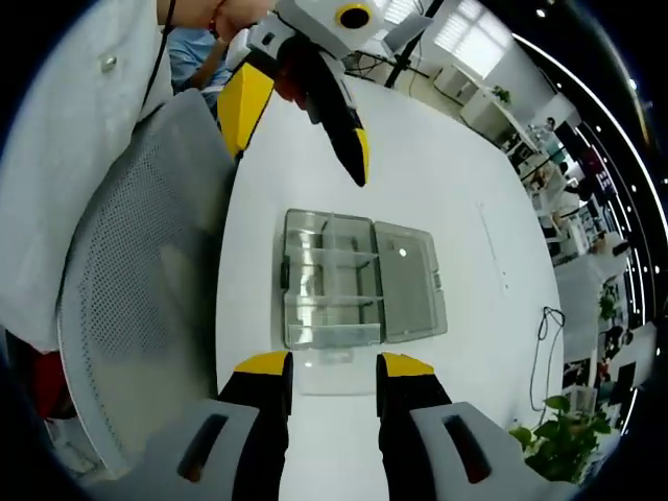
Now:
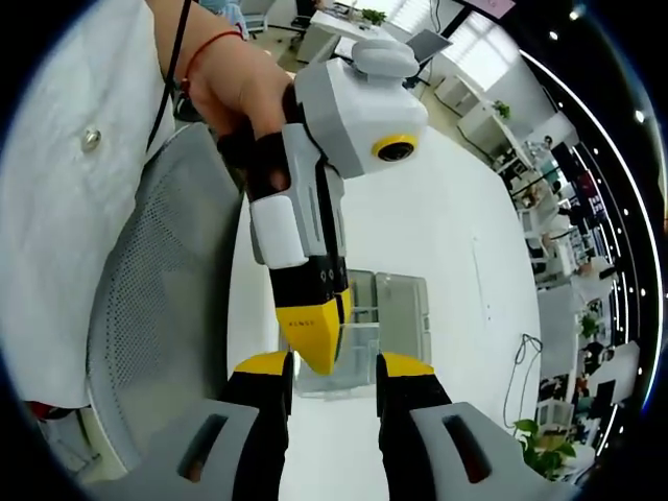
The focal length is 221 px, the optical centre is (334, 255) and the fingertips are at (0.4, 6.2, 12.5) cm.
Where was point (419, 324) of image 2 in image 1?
[429, 281]
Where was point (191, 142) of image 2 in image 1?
[187, 103]
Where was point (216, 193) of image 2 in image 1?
[210, 155]
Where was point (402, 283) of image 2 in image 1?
[406, 238]
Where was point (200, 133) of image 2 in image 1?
[195, 97]
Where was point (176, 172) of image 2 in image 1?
[172, 128]
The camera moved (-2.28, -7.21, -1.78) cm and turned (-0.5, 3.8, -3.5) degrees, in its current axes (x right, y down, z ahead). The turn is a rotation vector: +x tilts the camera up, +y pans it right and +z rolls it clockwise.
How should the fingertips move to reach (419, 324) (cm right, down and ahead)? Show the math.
Same point in image 1: (429, 281)
Lens distortion: too large to triangulate
Depth ≈ 34.2 cm
Right of the camera ≈ 14.2 cm
Down from the camera ≈ 11.5 cm
From the fingertips = (right, down, depth) - fingertips = (14.2, 11.5, 34.2) - (0.4, 6.2, 12.5) = (13.8, 5.3, 21.7) cm
Would the fingertips close on that exact spot? no
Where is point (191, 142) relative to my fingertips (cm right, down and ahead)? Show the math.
Same point in image 1: (187, 103)
Lens distortion: too large to triangulate
Depth ≈ 18.0 cm
Right of the camera ≈ -15.5 cm
Down from the camera ≈ -12.3 cm
From the fingertips = (right, down, depth) - fingertips = (-15.5, -12.3, 18.0) - (0.4, 6.2, 12.5) = (-15.9, -18.5, 5.5) cm
Would the fingertips close on that exact spot? no
